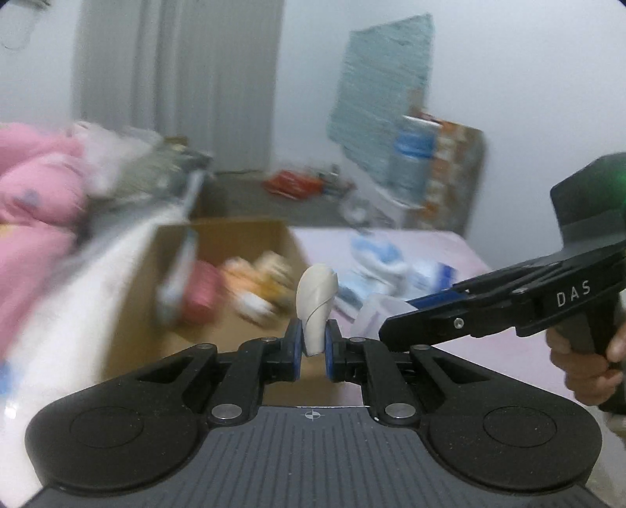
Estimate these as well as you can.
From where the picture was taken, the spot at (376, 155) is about 1.90 metres away.
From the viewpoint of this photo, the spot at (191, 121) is 2.44 metres away.
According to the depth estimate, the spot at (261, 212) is 1.97 metres from the camera.
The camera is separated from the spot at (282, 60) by 2.20 metres.
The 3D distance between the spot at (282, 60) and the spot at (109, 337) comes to 2.71 metres.
